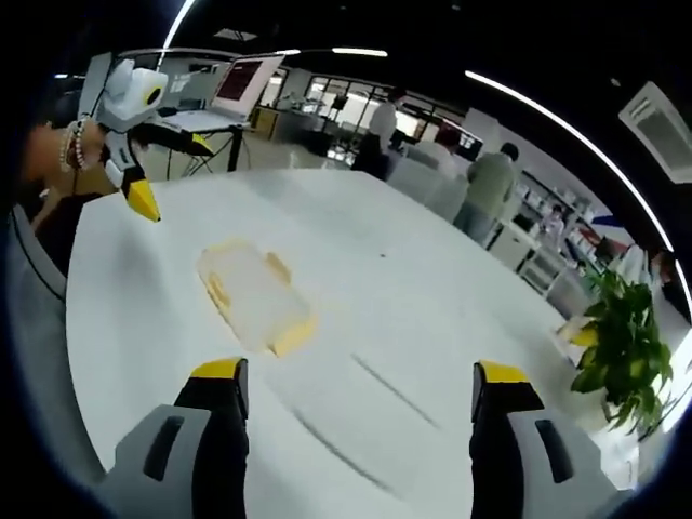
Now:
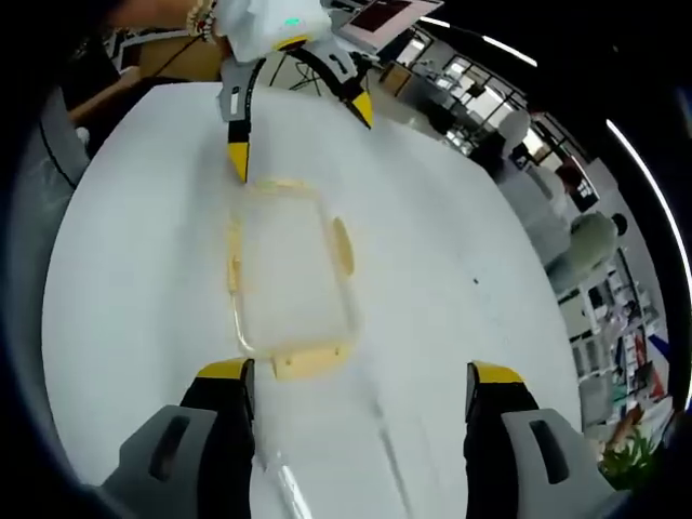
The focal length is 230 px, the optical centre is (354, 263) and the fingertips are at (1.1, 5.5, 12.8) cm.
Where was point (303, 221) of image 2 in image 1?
[248, 261]
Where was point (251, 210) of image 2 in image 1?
[211, 265]
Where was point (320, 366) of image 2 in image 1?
[299, 339]
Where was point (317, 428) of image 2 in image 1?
[319, 378]
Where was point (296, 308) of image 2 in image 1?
[268, 312]
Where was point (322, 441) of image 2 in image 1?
[328, 386]
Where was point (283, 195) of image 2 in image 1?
[227, 250]
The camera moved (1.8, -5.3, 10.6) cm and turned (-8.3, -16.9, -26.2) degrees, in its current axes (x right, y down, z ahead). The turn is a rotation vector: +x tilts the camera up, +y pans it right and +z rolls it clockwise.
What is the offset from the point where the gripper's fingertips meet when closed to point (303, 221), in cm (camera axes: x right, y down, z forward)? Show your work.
Match in image 1: (248, 261)
Lens distortion: too large to triangulate
Depth by eye ≈ 23.7 cm
Right of the camera ≈ -5.4 cm
Down from the camera ≈ -4.5 cm
Offset = (right, down, depth) - fingertips = (-5.4, -4.5, 23.7) - (1.1, 5.5, 12.8) = (-6.5, -10.0, 10.9) cm
Between the fingers? no
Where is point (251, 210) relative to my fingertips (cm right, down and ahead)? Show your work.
Match in image 1: (211, 265)
Lens distortion: too large to triangulate
Depth by eye ≈ 21.3 cm
Right of the camera ≈ -10.5 cm
Down from the camera ≈ -5.5 cm
Offset = (right, down, depth) - fingertips = (-10.5, -5.5, 21.3) - (1.1, 5.5, 12.8) = (-11.6, -11.0, 8.5) cm
Between the fingers? no
